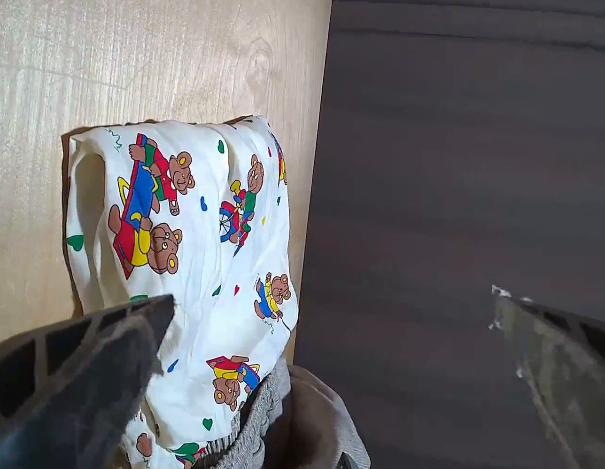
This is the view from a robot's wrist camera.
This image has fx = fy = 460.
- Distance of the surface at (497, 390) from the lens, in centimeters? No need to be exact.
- about 105 centimeters
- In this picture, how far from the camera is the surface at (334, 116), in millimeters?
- about 1081 millimeters
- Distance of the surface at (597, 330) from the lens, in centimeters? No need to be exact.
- about 8 centimeters
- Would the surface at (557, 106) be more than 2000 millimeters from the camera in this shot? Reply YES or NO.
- NO
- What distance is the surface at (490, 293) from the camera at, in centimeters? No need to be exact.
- about 102 centimeters
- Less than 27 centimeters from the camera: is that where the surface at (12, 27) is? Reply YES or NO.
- YES
